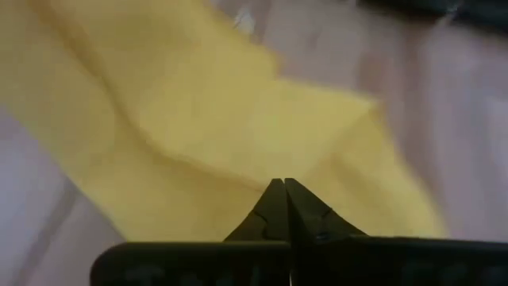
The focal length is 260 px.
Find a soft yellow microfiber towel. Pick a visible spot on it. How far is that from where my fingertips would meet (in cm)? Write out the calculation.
Where the fingertips would meet: at (279, 188), depth ≈ 10.9 cm
Soft yellow microfiber towel: at (155, 103), depth ≈ 20.1 cm
Ahead = object depth - fingertip depth = 20.1 - 10.9 = 9.2 cm
Right of the fingertips ≈ -8.8 cm
Down from the fingertips ≈ -5.0 cm
Distance = √(ahead² + right² + down²) = √(9.2² + (-8.8)² + (-5.0)²) = 13.7 cm
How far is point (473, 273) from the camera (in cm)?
3.6
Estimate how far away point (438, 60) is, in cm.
27.0
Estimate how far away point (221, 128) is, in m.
0.199
